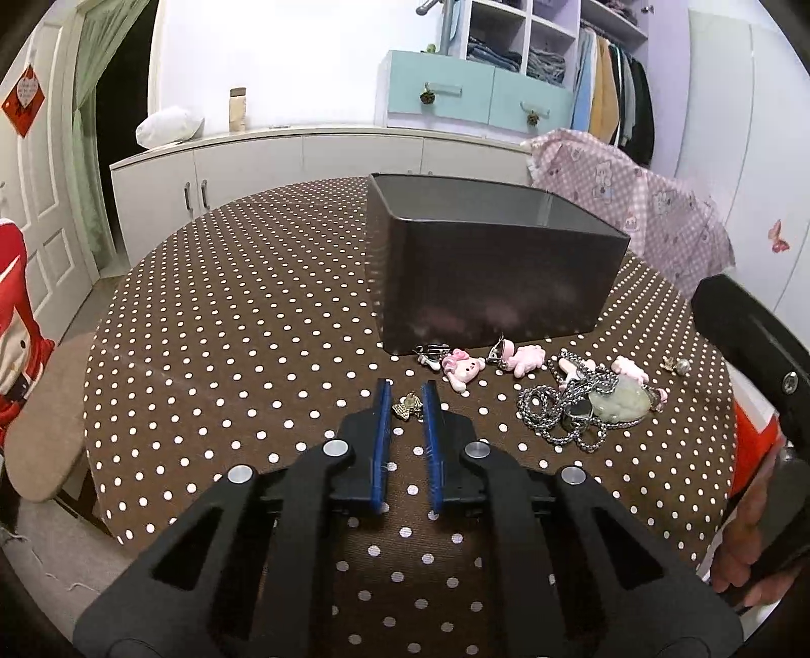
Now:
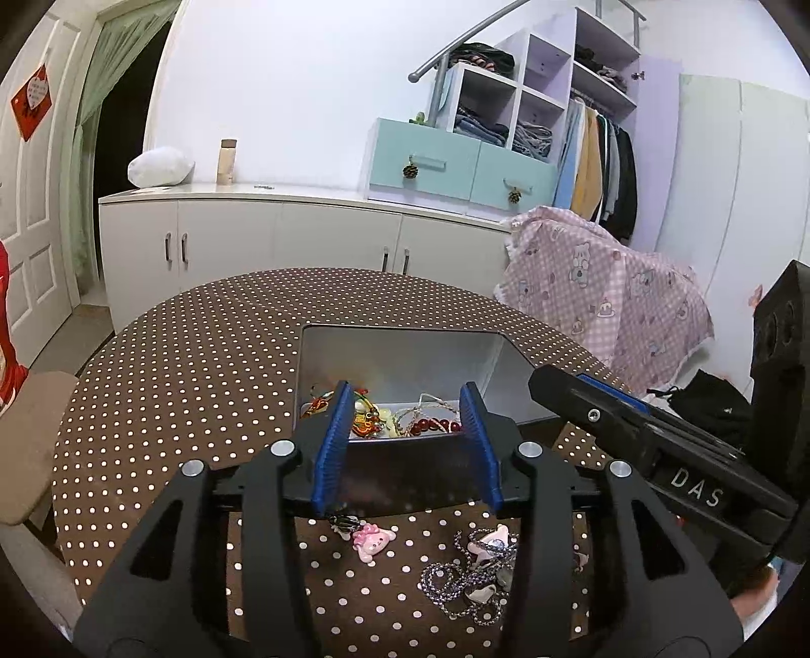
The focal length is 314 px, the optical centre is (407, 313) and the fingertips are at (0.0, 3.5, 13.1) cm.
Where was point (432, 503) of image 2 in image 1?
[514, 332]
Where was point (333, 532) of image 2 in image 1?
[420, 364]
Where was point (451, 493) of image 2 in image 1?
[529, 328]
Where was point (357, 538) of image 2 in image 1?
[449, 363]
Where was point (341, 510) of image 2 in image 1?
[426, 342]
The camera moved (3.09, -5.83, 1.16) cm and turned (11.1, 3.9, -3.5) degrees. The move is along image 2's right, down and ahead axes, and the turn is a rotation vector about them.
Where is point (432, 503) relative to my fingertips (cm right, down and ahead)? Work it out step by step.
Same point in image 1: (514, 332)
Lens distortion: too large to triangulate
Estimated depth: about 14.7 cm
Right of the camera: about 1.3 cm
Down from the camera: about 10.3 cm
Offset = (right, down, depth) - fingertips = (1.3, 10.3, 14.7) - (0.0, 3.5, 13.1) = (1.3, 6.8, 1.6) cm
If I closed now, would that point be between the fingertips? no
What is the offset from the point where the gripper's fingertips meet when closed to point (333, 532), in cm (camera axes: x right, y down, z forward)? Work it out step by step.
Same point in image 1: (420, 364)
Lens distortion: too large to triangulate
Estimated depth: about 12.6 cm
Right of the camera: about -3.7 cm
Down from the camera: about 10.9 cm
Offset = (right, down, depth) - fingertips = (-3.7, 10.9, 12.6) - (0.0, 3.5, 13.1) = (-3.7, 7.4, -0.5) cm
If I closed now, would that point be between the fingertips? no
